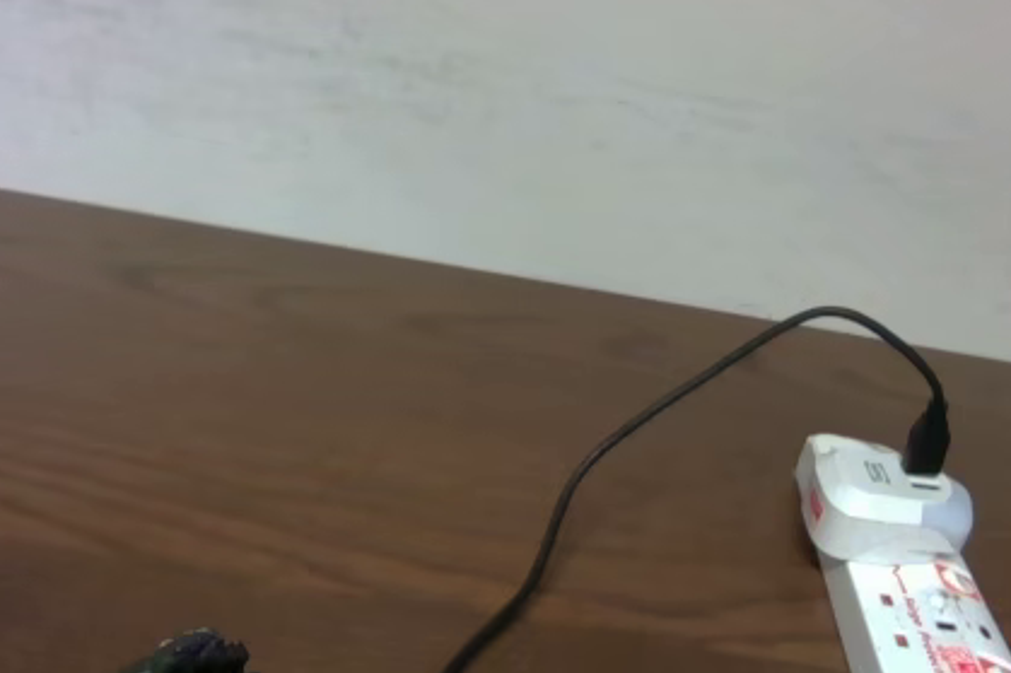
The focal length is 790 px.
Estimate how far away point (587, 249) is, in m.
0.605
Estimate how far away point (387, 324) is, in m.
0.516
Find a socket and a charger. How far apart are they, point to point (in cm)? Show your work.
Socket: at (934, 669), depth ≈ 29.6 cm
Charger: at (879, 500), depth ≈ 33.6 cm
Difference across the image ≈ 6.0 cm
Depth difference = 33.6 − 29.6 = 4.0 cm
Straight-line distance = √(difference across the image² + depth difference²) = √(6.0² + 4.0²) = 7.2 cm
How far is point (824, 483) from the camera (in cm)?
34.6
